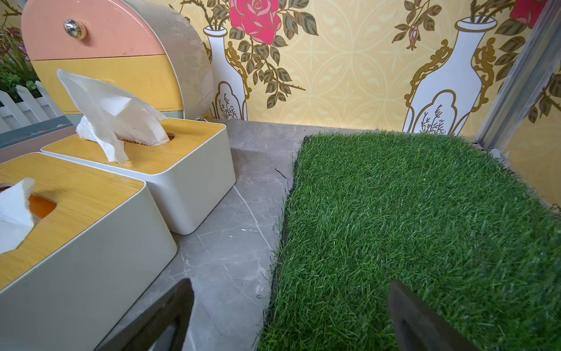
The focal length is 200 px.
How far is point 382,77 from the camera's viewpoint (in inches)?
17.89

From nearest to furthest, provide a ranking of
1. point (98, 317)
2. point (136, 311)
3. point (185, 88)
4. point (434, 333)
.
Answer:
1. point (434, 333)
2. point (98, 317)
3. point (136, 311)
4. point (185, 88)

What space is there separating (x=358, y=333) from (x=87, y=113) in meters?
0.306

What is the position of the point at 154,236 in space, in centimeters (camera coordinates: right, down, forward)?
(-13.9, 6.0, 20.7)

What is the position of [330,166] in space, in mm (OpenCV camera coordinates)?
(78, -16, 350)

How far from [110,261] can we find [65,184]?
0.095 meters

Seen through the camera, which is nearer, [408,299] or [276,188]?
[408,299]

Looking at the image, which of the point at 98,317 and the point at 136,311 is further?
the point at 136,311

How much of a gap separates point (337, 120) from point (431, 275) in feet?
1.323

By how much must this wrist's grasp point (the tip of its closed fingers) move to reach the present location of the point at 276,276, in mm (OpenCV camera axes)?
(-12, 49, 114)

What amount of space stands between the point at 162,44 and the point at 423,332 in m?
0.414

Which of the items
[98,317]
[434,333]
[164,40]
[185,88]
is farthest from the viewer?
[185,88]

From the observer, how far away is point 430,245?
0.724 ft

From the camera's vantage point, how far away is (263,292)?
0.654 feet

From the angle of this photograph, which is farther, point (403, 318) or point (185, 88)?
point (185, 88)

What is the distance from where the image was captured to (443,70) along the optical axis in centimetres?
41.9

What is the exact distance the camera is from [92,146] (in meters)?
0.248

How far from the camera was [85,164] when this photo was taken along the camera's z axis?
0.725 feet

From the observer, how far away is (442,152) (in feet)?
1.183

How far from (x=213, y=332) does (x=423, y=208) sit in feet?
0.917

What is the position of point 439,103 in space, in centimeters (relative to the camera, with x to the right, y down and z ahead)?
(35.2, -15.6, 45.3)

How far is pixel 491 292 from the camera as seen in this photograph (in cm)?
18.0

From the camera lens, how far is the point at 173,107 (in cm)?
35.3

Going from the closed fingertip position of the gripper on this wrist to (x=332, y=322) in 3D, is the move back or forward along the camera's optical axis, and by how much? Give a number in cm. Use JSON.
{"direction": "forward", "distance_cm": 7.2}

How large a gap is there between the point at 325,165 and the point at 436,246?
18.8cm

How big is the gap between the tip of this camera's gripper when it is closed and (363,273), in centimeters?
13.6

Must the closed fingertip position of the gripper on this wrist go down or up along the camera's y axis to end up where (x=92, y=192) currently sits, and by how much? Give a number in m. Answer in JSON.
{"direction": "up", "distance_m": 0.036}
